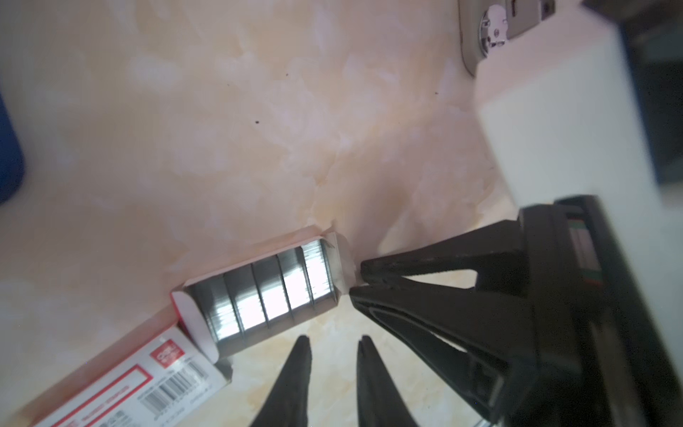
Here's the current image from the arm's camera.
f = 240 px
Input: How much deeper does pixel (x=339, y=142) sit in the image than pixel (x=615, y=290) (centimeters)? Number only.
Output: 6
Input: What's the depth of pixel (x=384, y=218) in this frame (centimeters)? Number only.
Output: 15
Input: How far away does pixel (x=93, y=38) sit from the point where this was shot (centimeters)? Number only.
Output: 9
